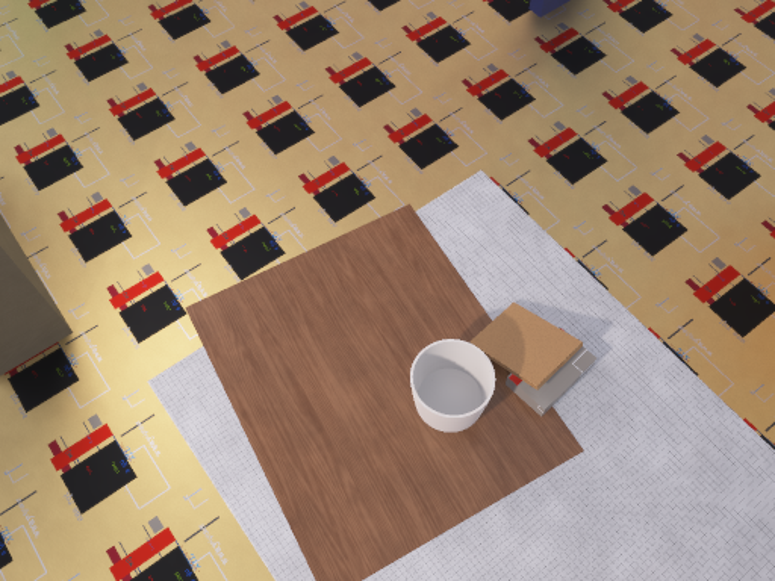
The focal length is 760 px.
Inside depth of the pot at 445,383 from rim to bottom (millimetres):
78 mm
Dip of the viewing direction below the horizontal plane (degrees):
60°
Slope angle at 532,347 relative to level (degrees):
19°
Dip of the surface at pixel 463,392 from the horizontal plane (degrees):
0°
